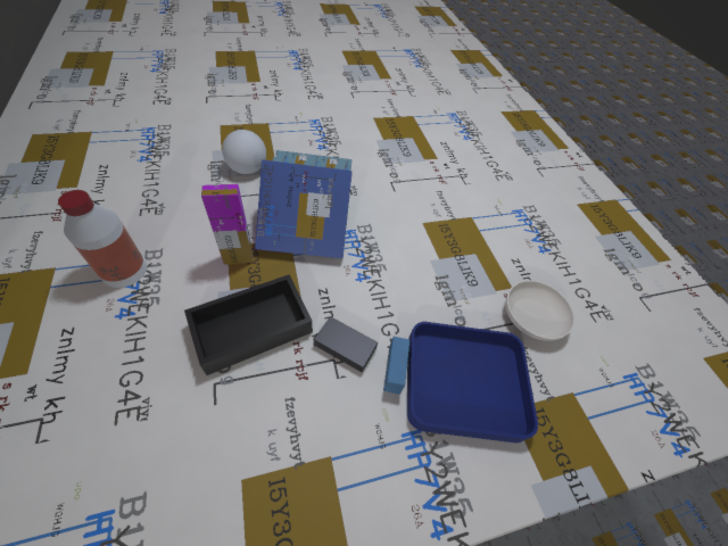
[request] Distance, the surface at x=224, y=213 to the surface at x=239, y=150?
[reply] 19.6 centimetres
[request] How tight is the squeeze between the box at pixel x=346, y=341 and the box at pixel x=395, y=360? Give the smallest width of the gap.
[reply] 1.7 centimetres
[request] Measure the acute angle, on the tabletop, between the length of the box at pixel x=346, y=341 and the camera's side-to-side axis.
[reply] 29°
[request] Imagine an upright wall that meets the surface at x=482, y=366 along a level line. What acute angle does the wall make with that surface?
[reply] 90°
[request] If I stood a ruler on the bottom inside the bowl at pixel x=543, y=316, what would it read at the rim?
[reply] 2.3 centimetres
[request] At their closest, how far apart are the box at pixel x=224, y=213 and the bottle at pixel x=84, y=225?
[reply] 10.6 centimetres
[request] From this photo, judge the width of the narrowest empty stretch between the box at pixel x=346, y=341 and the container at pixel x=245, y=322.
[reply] 1.1 centimetres
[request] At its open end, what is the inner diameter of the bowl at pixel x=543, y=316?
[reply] 9.3 centimetres
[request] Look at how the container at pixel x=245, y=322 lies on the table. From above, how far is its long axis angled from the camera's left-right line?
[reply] 28°
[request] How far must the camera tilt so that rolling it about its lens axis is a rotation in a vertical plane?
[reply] 53°
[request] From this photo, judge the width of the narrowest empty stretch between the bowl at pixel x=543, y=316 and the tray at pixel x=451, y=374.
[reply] 1.7 centimetres
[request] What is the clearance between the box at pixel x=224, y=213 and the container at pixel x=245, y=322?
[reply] 6.4 centimetres
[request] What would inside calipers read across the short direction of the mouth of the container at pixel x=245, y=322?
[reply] 6.7 centimetres
